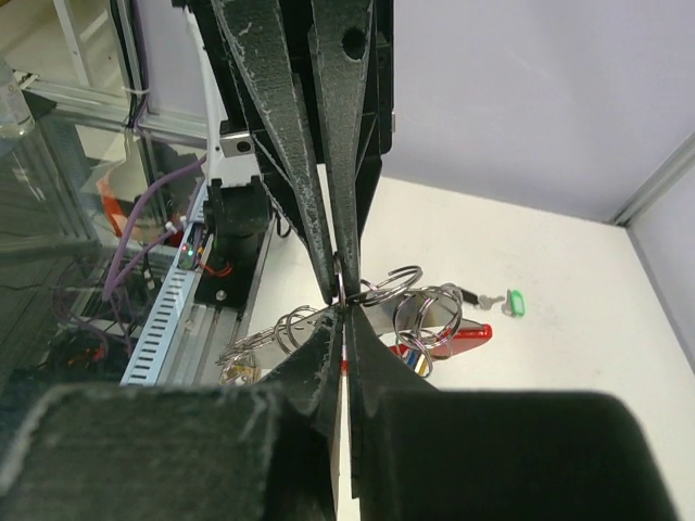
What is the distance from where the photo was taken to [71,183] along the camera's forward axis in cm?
90.4

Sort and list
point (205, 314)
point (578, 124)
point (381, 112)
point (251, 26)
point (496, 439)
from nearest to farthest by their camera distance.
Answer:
point (496, 439) < point (251, 26) < point (381, 112) < point (205, 314) < point (578, 124)

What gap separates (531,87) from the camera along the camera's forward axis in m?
0.713

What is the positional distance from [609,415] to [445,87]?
2.542ft

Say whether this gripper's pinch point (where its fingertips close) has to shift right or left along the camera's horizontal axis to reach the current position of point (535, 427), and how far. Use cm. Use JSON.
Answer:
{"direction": "right", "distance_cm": 1.6}

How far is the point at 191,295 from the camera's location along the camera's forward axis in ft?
1.885

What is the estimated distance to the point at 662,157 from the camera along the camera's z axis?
0.802 meters

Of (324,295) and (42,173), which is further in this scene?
(42,173)

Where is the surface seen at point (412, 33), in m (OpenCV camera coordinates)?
(0.099, -0.362, 0.660)

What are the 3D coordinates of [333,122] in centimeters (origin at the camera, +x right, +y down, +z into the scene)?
(-0.5, -4.4, 13.2)

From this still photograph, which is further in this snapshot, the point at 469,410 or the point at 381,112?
the point at 381,112

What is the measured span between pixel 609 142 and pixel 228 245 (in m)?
0.715

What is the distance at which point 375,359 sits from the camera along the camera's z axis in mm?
94

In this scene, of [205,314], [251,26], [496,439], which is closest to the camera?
[496,439]

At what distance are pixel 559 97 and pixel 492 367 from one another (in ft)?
1.572

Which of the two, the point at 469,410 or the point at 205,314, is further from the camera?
the point at 205,314

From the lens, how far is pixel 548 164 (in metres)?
0.832

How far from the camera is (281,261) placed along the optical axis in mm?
639

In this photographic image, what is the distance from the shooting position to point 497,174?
0.860 m

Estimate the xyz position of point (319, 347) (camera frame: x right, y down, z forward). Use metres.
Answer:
(-0.007, 0.020, 0.102)

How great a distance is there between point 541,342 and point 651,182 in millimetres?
460

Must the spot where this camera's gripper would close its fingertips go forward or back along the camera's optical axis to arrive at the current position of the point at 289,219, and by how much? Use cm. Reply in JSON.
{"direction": "forward", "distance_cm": 1.9}

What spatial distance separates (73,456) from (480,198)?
0.941 m

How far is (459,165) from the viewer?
2.795 feet

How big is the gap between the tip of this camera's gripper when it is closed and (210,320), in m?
0.450

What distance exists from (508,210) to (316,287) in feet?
1.439

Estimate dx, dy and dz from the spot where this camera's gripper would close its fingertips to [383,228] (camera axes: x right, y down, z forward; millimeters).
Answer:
(61, -78, 577)
